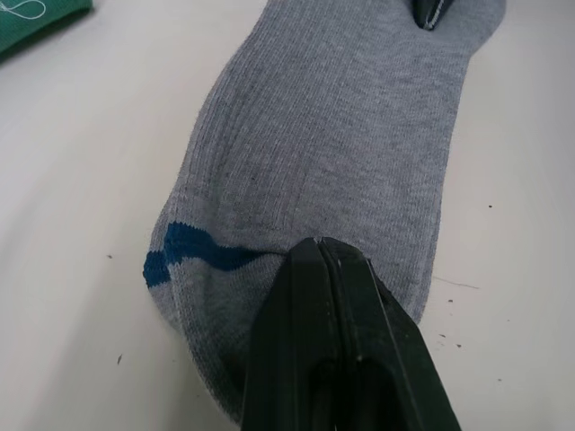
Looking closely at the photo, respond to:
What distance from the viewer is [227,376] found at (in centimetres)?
7.3

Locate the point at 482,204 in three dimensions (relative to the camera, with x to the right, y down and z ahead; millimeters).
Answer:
(60, -3, 108)

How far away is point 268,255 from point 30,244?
7.8cm

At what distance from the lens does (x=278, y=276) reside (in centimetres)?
7.6

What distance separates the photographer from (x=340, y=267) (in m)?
0.07

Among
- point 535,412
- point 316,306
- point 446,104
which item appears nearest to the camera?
point 316,306

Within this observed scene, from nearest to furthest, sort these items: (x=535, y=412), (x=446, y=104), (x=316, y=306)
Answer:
(x=316, y=306) < (x=535, y=412) < (x=446, y=104)

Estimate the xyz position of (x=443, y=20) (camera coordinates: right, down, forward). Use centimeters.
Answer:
(6.2, -7.7, 13.8)

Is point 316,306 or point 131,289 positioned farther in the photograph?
point 131,289

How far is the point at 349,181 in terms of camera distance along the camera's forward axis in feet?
0.34

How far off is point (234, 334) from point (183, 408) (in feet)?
0.08

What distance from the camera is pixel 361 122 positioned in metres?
0.11

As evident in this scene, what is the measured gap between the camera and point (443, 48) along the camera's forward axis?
0.431ft

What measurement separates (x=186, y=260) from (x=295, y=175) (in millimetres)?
40

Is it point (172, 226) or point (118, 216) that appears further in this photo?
point (118, 216)

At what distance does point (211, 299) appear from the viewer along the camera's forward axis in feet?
0.26

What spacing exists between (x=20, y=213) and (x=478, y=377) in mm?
147

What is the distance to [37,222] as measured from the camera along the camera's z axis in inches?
4.50

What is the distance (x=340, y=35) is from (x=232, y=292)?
9.8 centimetres

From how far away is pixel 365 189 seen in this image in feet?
0.34

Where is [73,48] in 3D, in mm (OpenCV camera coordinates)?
(-91, -71, 149)

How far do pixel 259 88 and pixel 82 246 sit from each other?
0.07 m

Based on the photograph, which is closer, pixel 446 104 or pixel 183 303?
pixel 183 303
